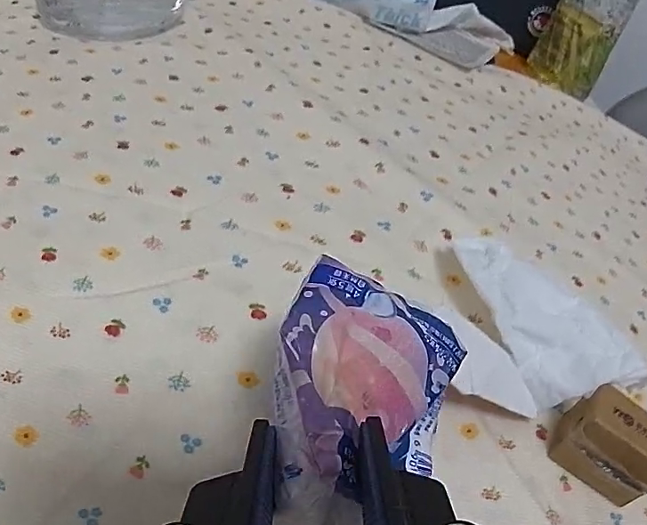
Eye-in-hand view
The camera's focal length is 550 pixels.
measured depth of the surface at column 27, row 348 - 17.0 centimeters
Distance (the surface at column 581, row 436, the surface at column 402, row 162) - 19.6 centimeters
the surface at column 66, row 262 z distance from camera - 20.2 centimeters
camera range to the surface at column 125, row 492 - 14.7 centimeters
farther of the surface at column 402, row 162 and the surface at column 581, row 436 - The surface at column 402, row 162
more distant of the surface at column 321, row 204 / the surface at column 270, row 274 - The surface at column 321, row 204
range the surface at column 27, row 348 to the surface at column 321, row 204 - 15.8 centimeters
